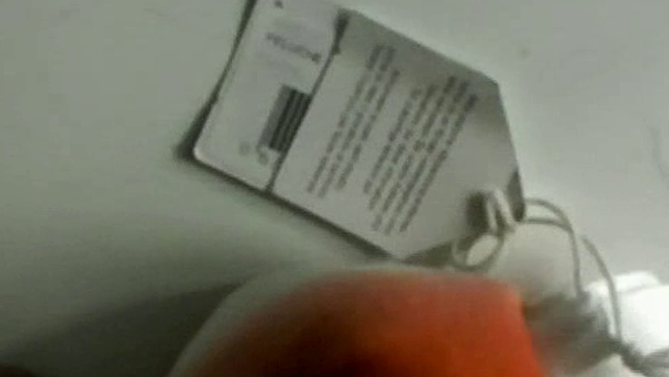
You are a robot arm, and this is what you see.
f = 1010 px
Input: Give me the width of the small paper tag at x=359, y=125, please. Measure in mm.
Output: It's about 34 mm across.
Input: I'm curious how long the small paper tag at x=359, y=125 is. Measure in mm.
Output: It comes to about 49 mm.
